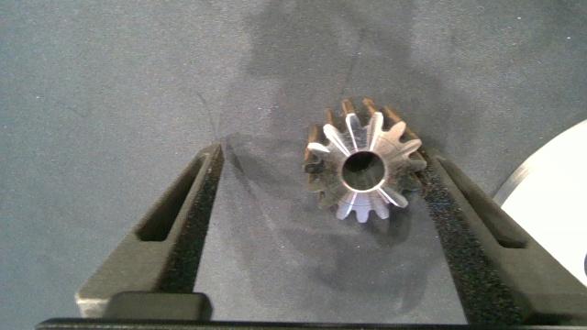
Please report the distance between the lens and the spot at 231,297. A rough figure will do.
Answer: roughly 0.17 metres
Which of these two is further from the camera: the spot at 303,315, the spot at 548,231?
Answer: the spot at 303,315
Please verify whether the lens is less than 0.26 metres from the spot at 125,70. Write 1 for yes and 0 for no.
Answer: 1
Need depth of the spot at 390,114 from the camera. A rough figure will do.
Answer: roughly 0.12 metres
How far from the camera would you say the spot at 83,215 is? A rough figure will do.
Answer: roughly 0.15 metres
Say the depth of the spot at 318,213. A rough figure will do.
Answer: roughly 0.14 metres
